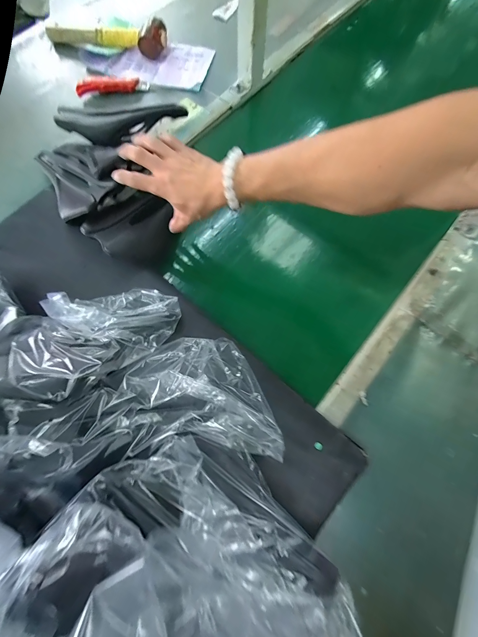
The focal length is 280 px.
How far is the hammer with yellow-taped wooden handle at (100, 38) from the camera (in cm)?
60.8
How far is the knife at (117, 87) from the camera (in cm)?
57.8
